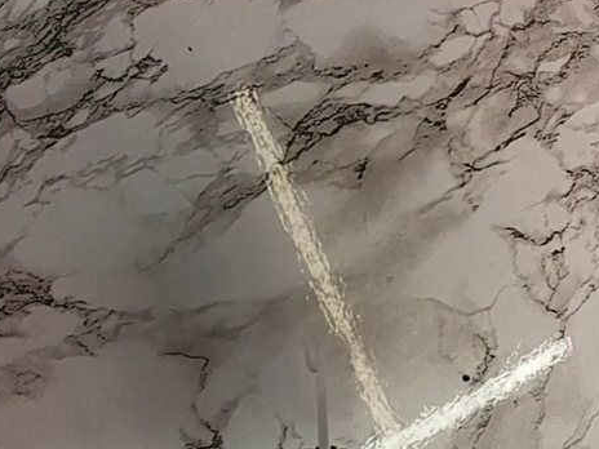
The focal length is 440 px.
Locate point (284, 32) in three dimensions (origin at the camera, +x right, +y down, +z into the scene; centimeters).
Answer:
(-0.6, -7.1, 15.1)

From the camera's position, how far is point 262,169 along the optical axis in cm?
14.6

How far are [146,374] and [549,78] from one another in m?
0.20

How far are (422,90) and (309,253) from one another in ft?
0.24

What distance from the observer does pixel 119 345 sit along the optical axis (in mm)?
138

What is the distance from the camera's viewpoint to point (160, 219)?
143 millimetres

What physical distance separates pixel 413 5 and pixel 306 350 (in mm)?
138

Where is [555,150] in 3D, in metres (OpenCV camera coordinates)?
(0.103, -0.031, 0.154)

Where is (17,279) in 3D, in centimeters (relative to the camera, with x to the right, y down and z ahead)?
(-10.4, 1.9, 13.7)

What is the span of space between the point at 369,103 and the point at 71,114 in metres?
0.11

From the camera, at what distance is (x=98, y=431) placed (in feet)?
0.44

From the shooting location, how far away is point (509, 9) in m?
0.16

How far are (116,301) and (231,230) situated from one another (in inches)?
1.85

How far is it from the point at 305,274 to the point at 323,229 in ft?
0.05

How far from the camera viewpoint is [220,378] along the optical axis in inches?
5.46

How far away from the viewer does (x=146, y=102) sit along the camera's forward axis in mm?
146

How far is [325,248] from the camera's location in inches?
5.70

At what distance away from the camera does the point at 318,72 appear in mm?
151
